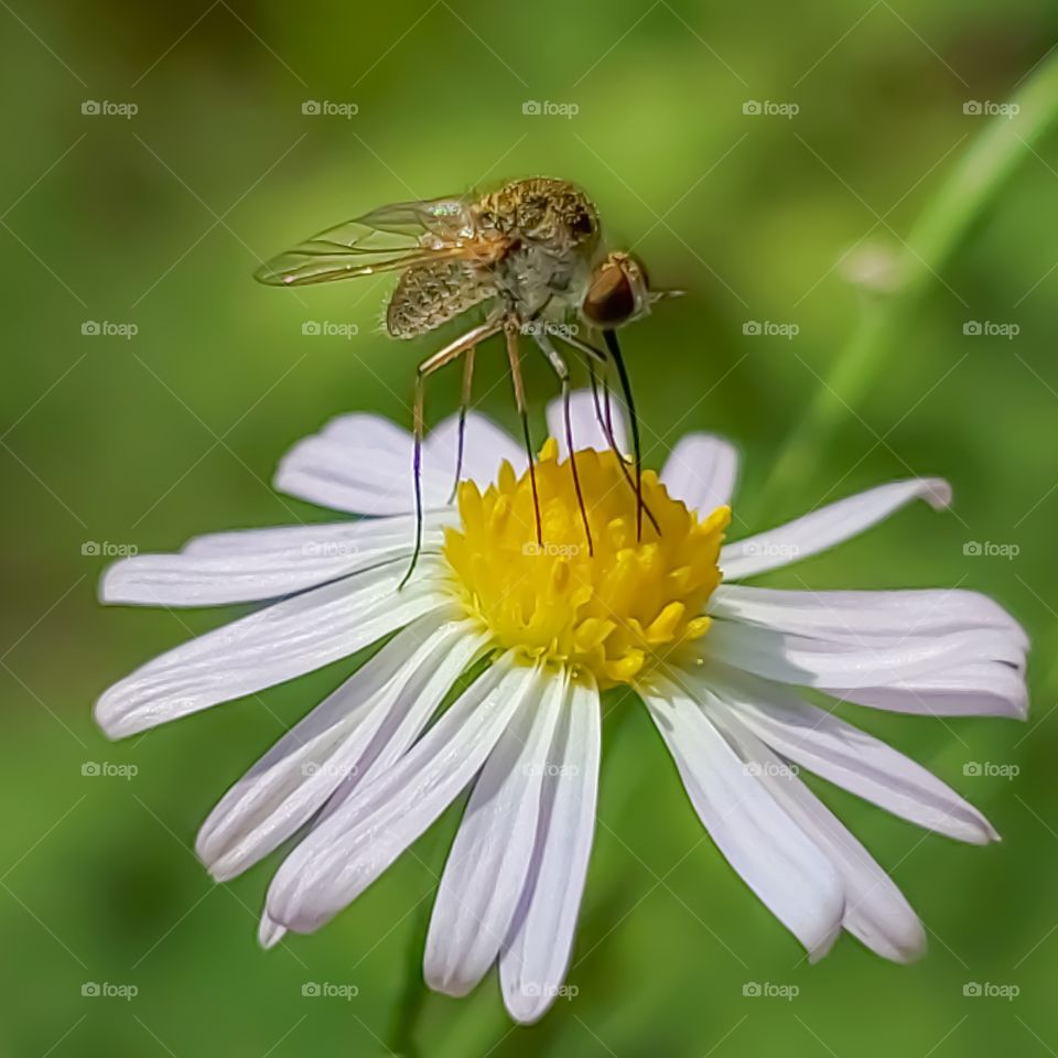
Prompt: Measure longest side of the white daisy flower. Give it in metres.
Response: 0.019

